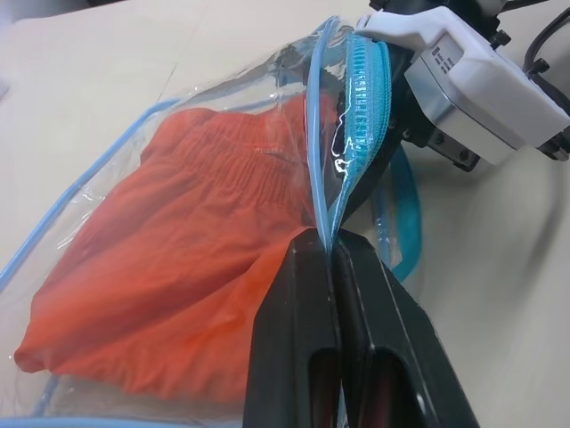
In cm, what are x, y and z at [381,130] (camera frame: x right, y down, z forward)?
(2.8, -2.5, 10.3)

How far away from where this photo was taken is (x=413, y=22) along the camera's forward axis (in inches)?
4.88

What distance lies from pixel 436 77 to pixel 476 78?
13mm

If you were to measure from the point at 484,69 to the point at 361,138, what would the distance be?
43 mm

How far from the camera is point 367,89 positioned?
4.23 inches

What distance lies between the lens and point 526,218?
202 mm

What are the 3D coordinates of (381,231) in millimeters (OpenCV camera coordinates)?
(54, 9, 198)

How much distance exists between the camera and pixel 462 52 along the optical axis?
108 mm

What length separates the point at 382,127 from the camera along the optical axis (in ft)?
0.340

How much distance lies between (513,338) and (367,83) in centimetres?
14.5

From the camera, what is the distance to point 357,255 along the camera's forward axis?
75mm

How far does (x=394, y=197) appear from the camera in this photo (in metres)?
0.210

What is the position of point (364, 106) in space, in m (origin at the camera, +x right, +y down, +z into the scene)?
(0.024, -0.033, 0.105)

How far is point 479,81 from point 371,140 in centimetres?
3.9

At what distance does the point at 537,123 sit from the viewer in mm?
109

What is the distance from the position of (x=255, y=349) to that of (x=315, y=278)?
0.017m

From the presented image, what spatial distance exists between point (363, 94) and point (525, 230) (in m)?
0.153

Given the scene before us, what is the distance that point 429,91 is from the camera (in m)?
0.117
